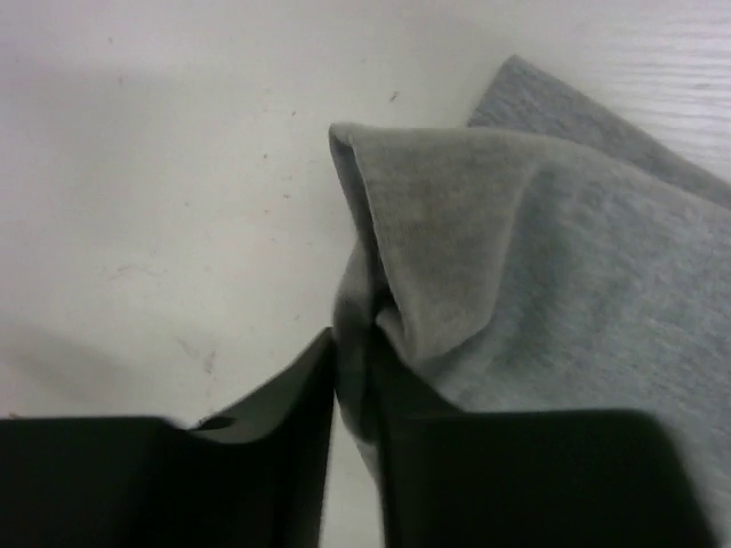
**Depth of the point at (77, 410) from the viewer? Tell me briefly.**
38.2cm or so.

**Straight-line distance, the point at (701, 312) to the point at (121, 139)? Tell me briefly.**
Roughly 32.7cm.

**The point at (603, 183) — depth? Tell me briefly.**
Roughly 16.7cm from the viewpoint.

**What's the 3D distance the point at (77, 410) to the point at (634, 289)? Tell me briefly.**
About 42.5cm apart.

**What's the camera depth reading for the point at (99, 37)? Tell me briefly.**
I'd say 27.8cm.

**Does the point at (701, 312) fall at a range of less than 40cm from the camera?**
Yep.

